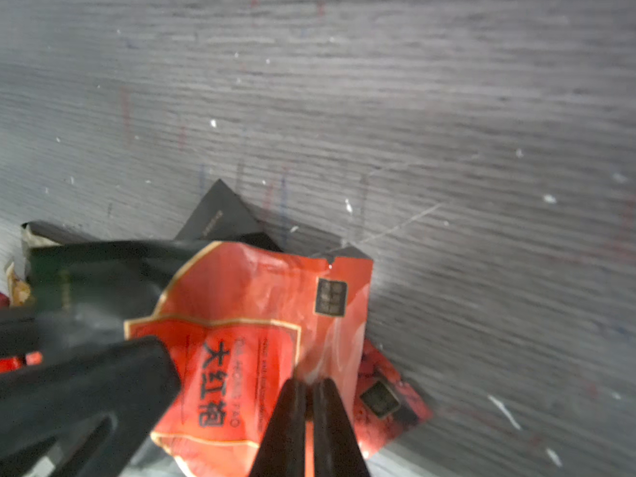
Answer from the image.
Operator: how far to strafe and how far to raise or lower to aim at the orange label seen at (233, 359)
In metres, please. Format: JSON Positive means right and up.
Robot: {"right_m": -0.026, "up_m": 0.009}
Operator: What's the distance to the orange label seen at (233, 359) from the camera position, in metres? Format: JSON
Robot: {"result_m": 0.094}
